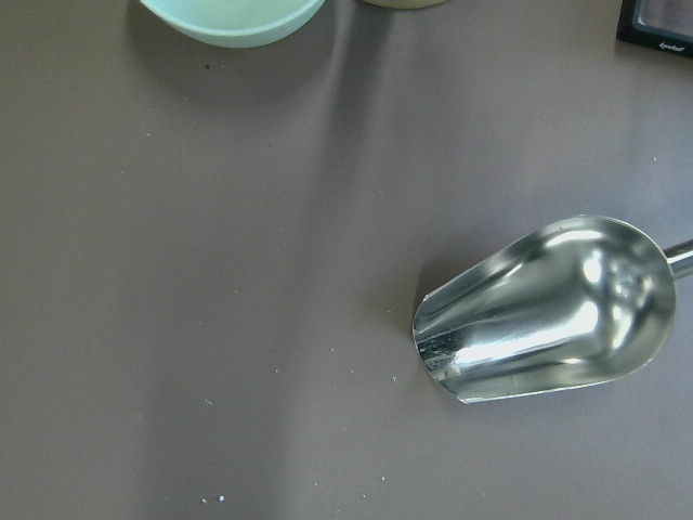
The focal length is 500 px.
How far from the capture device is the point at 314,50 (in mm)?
329

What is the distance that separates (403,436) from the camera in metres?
0.321

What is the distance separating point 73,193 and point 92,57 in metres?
0.089

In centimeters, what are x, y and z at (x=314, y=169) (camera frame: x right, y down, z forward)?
(-2.2, -5.8, 32.6)

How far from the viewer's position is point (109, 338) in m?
0.317

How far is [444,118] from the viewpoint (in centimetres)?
33.0

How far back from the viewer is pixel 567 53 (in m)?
0.334

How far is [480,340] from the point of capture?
30.9 centimetres

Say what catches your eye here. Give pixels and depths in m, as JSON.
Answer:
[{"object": "metal scoop", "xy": [546, 308], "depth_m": 0.304}]

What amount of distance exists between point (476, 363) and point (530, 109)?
0.170m

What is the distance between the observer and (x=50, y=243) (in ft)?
1.045

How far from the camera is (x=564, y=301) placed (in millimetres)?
303

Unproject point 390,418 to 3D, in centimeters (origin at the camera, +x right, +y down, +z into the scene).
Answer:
(2.7, 10.3, 32.2)

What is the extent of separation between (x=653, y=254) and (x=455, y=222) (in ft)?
0.378

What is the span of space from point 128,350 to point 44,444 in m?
0.078
